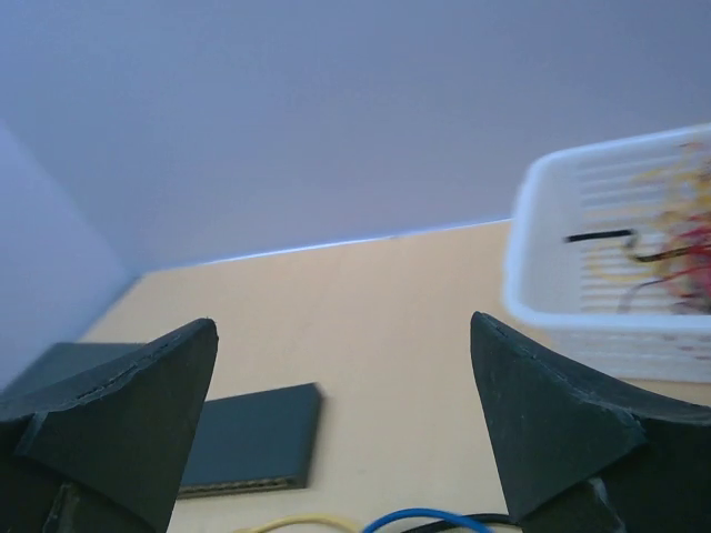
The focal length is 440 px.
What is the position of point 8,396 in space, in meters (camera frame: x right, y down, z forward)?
(-0.489, 0.178, 0.608)

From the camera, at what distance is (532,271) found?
38.1 centimetres

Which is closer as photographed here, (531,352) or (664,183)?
(531,352)

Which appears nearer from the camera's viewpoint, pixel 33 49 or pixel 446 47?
pixel 446 47

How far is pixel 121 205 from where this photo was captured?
0.84m

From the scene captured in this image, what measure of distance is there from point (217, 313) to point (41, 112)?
1.559ft

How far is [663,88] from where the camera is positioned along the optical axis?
451 mm

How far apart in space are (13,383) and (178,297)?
0.26 meters

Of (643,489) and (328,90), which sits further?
(328,90)

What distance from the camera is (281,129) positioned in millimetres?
624

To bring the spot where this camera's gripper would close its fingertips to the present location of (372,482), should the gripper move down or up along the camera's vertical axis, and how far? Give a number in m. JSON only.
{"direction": "down", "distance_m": 0.159}

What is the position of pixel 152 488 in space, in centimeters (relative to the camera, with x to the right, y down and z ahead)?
(-4.8, 5.2, 10.3)

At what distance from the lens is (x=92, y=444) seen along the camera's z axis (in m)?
0.08

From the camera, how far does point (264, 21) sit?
53.5 cm

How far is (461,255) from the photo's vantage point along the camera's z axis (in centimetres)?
56.9

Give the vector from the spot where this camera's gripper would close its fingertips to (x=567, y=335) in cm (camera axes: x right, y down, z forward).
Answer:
(15.3, 2.8, 16.0)

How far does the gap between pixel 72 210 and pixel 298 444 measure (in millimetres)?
772

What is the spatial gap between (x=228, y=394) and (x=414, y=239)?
0.33 metres

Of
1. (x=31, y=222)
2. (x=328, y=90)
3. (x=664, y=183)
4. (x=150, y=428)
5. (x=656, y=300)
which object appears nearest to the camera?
(x=150, y=428)

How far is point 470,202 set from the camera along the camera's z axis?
604mm

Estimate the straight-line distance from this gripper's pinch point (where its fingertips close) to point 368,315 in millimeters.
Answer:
394

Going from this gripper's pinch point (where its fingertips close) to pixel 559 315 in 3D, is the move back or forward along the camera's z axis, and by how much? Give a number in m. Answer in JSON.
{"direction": "forward", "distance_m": 0.154}

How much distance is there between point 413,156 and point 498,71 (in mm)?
145

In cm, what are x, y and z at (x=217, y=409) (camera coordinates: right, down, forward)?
(-15.0, 14.9, 46.7)

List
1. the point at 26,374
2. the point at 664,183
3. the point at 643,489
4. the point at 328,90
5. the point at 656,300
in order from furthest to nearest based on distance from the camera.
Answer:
the point at 26,374 → the point at 328,90 → the point at 664,183 → the point at 656,300 → the point at 643,489

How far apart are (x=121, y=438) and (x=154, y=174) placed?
0.76 meters

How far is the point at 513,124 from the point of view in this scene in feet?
1.71
